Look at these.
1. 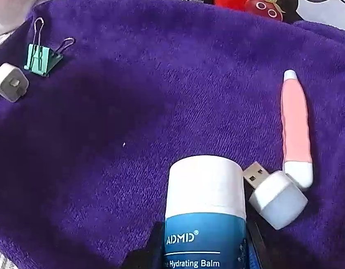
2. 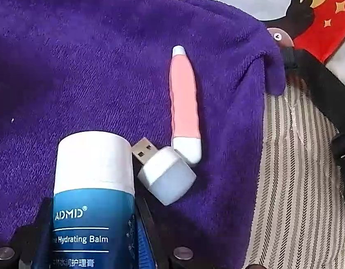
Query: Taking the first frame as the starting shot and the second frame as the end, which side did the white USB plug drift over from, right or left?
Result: right
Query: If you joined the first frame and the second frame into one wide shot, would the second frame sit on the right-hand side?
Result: yes
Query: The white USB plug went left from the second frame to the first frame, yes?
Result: no
